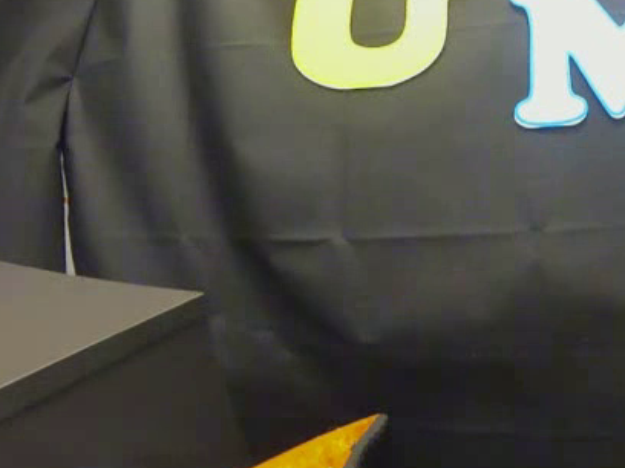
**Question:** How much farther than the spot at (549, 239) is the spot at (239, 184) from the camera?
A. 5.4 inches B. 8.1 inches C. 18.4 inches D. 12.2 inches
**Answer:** B.

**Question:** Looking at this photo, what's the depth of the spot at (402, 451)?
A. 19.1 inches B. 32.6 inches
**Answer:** B.

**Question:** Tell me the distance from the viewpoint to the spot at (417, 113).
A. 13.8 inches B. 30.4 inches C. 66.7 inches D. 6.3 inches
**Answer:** B.

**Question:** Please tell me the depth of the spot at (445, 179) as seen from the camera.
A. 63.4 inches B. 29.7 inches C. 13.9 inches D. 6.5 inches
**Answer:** B.

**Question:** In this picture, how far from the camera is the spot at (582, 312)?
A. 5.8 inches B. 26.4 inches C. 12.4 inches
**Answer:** B.

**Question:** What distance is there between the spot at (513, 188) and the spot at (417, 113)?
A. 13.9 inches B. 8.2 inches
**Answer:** B.

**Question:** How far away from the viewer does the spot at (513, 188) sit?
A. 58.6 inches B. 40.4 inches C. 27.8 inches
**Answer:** C.

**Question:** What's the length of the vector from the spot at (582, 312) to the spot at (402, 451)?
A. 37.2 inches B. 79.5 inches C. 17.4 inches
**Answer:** C.

